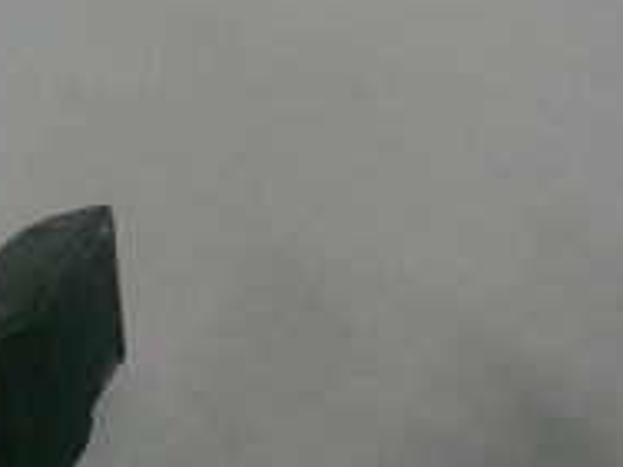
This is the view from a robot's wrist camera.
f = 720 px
Depth comparison between pixel 362,24 and pixel 293,279: which is farther?
pixel 362,24
Depth reading at pixel 183,87? In cm, please. Roughly is fine.
15 centimetres
Any idea how far pixel 273,385 is from pixel 293,279? In cm, please. Roughly is fine.
2 centimetres
For this image, determine the depth of pixel 101,465. In cm, please. Roughly is fine.
12 centimetres
Give me the direct distance from pixel 183,87 to pixel 101,465. In cm, please. Roughly is fine.
8 centimetres
depth of pixel 173,375
In cm, please. Roughly is fine.
12 centimetres
Work out how far pixel 273,385 is from the camera's viewpoint. In cm, please. Roughly is fine.
13 centimetres
What's the straight distance from pixel 173,375 over to pixel 362,24? In cm, please. Roughly is fine.
9 centimetres
